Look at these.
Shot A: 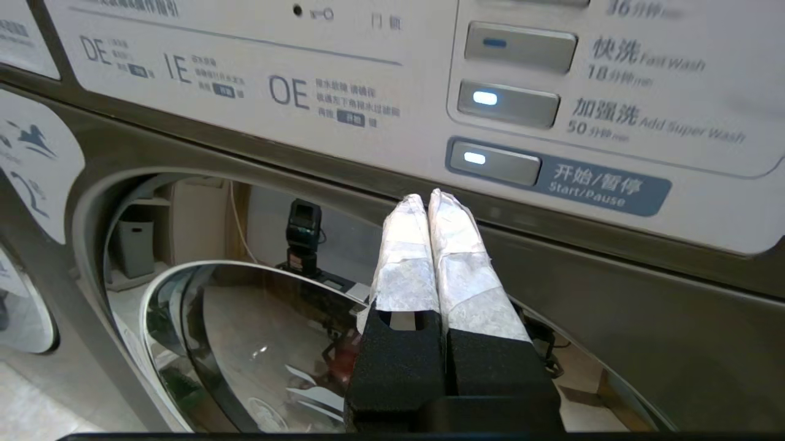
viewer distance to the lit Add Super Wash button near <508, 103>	5.0 in
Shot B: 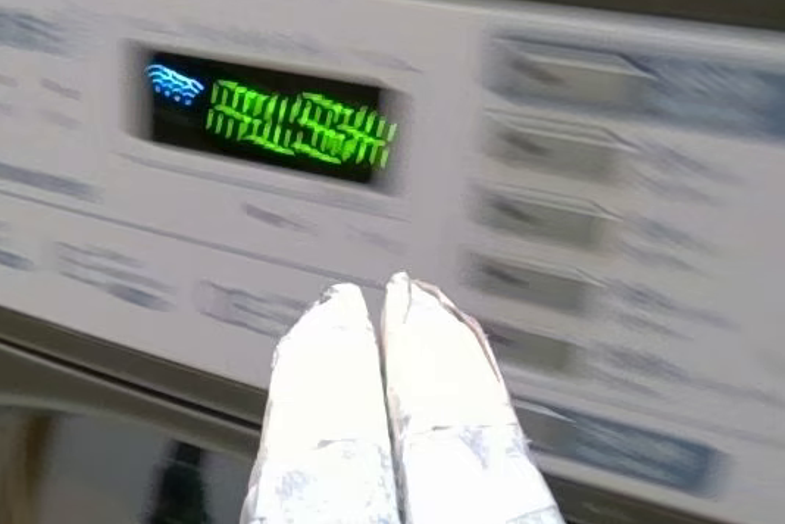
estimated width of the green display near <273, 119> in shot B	1.0 in
